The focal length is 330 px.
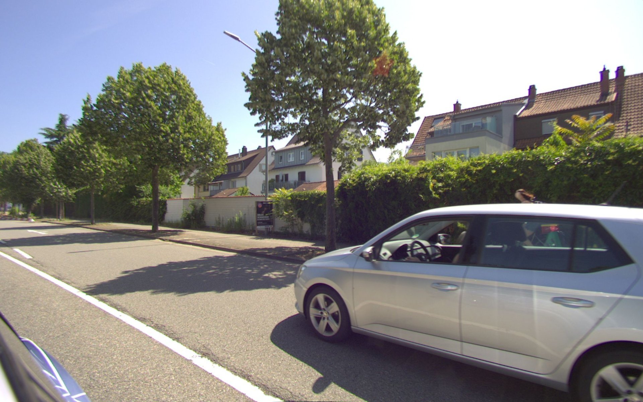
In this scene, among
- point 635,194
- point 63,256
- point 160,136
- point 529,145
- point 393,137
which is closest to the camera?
point 635,194

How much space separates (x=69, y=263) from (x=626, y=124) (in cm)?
3298

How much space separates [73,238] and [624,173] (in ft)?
82.8

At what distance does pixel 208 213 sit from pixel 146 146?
17.2ft

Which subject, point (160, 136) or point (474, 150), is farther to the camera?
point (474, 150)

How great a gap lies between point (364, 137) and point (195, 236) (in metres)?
14.1

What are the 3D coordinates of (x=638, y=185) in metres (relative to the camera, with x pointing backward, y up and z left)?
(-6.74, 0.28, -6.50)

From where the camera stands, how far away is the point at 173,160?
17.3 m

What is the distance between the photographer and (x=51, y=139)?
194 ft

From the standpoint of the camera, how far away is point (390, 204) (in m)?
11.0

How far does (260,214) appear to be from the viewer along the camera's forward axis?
15414 mm

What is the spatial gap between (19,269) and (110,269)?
2.37 meters

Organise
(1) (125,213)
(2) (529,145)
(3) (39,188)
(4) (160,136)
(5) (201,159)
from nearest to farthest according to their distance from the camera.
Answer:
(4) (160,136) < (5) (201,159) < (2) (529,145) < (1) (125,213) < (3) (39,188)

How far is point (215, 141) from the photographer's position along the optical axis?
16.8m

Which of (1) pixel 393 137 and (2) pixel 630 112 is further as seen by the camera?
(2) pixel 630 112

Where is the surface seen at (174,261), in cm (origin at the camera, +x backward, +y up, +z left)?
(-1040, -187, 440)

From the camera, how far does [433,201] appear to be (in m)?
9.76

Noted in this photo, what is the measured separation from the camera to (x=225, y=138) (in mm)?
18334

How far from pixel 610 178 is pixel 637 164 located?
515 millimetres

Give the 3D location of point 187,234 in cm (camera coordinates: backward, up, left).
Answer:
(-2083, -212, 803)

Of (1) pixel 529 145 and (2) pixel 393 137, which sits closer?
(2) pixel 393 137

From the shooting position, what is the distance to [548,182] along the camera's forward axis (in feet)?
25.4

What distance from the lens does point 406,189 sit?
10684mm
